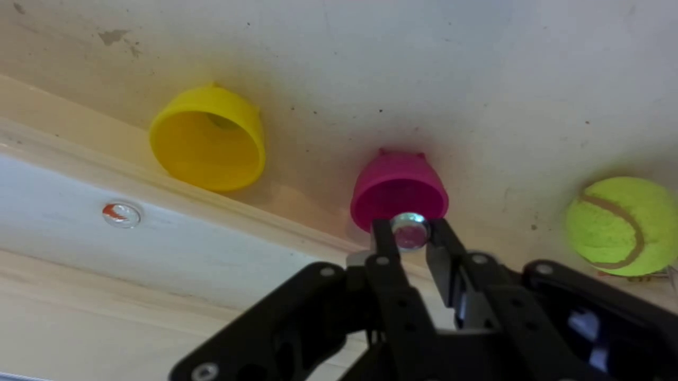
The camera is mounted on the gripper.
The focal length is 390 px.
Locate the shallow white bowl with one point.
Can't see any shallow white bowl.
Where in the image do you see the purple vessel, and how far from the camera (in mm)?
column 400, row 166, 219mm
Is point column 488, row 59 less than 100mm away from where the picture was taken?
No.
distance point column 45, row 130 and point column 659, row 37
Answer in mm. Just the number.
319
